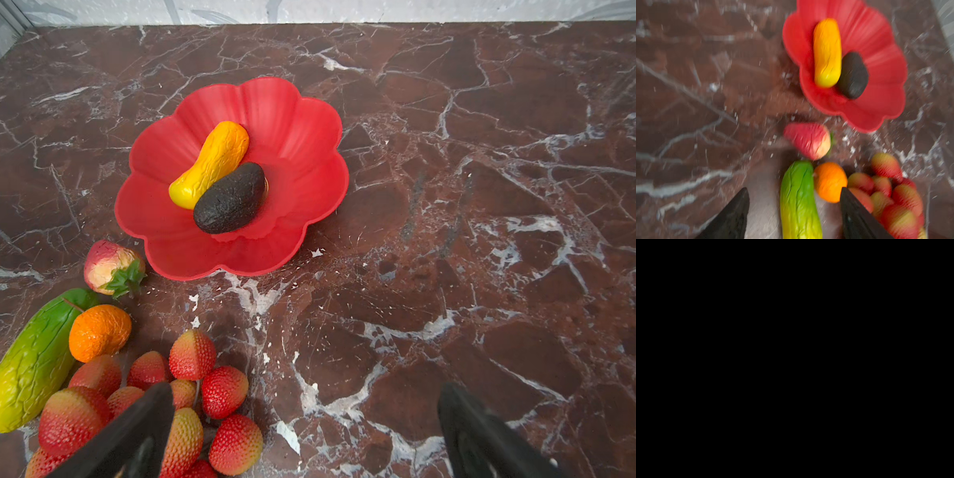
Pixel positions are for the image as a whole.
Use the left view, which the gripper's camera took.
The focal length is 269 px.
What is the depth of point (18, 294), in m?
0.316
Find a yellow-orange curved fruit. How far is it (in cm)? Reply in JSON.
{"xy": [212, 163], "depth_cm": 30.7}
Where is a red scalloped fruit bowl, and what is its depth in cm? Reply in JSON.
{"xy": [294, 124], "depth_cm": 33.5}
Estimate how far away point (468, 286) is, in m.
0.260
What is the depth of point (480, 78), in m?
0.368
